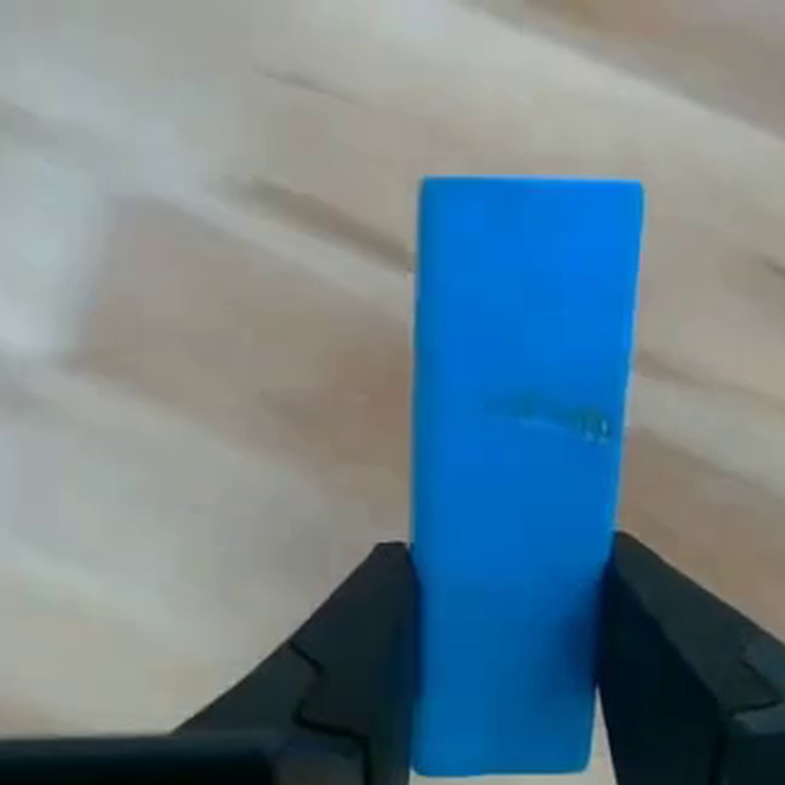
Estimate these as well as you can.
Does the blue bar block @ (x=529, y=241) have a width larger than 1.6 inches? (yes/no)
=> no
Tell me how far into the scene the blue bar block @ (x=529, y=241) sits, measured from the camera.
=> 3.3 inches
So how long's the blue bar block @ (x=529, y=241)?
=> 2.8 inches
